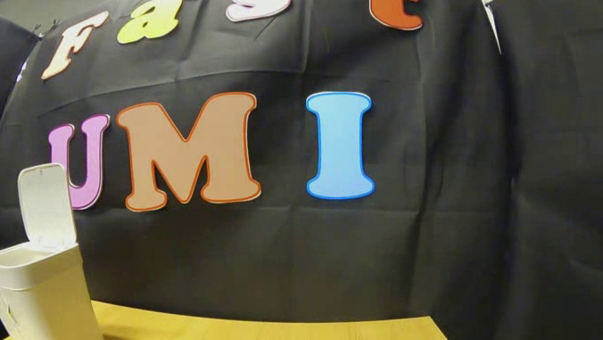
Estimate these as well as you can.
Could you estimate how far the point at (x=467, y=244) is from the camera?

694 millimetres

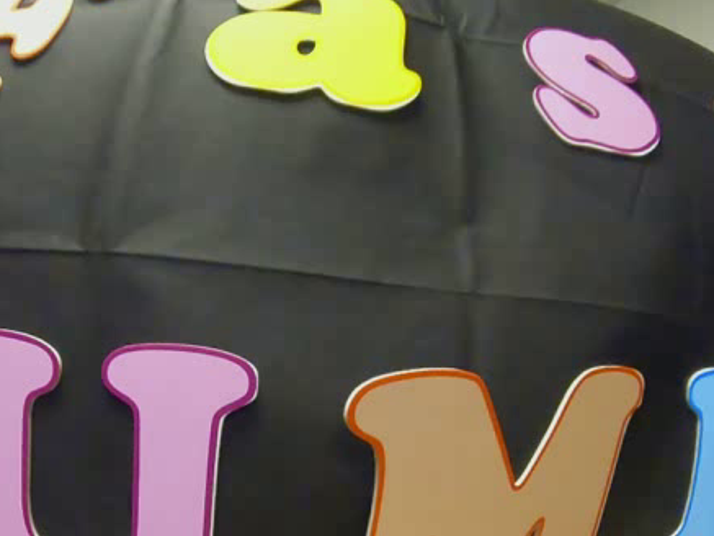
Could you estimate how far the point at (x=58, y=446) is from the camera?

332 millimetres

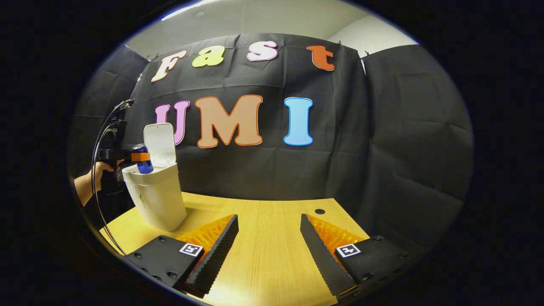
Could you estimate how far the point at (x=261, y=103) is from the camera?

697 millimetres

